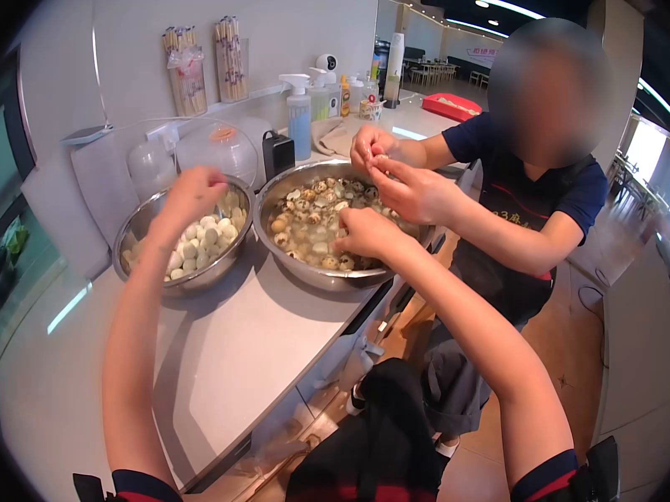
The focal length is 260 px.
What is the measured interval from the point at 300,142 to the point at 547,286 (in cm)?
82.1

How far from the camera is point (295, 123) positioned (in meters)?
0.59

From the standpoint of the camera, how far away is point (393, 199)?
333 mm

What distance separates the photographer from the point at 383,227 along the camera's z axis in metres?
0.31

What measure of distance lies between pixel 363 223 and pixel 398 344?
1.00 m

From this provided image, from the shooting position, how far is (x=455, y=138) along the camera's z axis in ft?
1.89

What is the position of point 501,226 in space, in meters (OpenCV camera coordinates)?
(0.256, -0.038, 0.335)

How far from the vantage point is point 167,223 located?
0.24m

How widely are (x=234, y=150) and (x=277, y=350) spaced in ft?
1.55

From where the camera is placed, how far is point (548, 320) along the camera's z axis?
1149 millimetres

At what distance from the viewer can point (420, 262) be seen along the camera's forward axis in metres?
0.27

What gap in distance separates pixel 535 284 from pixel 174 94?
3.505 feet

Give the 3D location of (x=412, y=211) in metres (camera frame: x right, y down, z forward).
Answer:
(0.102, -0.053, 0.328)

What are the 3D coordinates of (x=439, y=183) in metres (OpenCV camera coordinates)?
(0.133, -0.087, 0.303)

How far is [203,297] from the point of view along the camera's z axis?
375 millimetres

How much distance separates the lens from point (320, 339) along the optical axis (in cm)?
34.0
